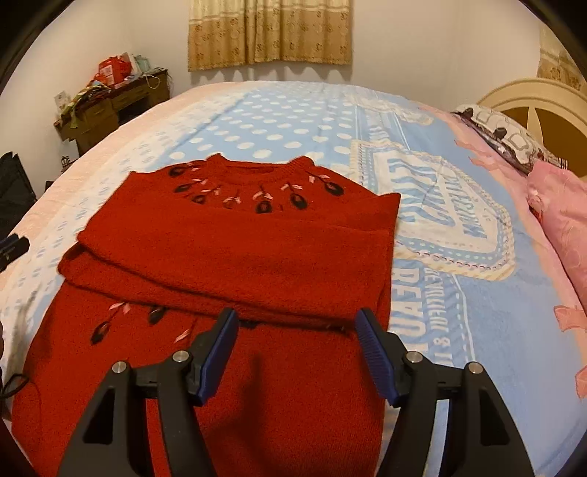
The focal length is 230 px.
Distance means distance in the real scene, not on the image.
distance from pixel x=294, y=177 to pixel x=298, y=439 is roughly 28.2 centimeters
Between pixel x=215, y=306 and pixel x=195, y=111, the distance is 70.2 centimeters.
In the comparison between pixel x=298, y=439 and pixel x=334, y=113, the closer to the camera is pixel x=298, y=439.
The camera sees pixel x=175, y=370 at a depth of 6.3 centimeters.
Relative to the camera, pixel x=195, y=111 sits at a depth of 57.4 centimeters.
Between pixel x=175, y=370 and pixel x=236, y=108, the distance is 69.3 centimeters.
From the viewpoint of this photo, pixel x=215, y=306 is 16.0 centimeters away.
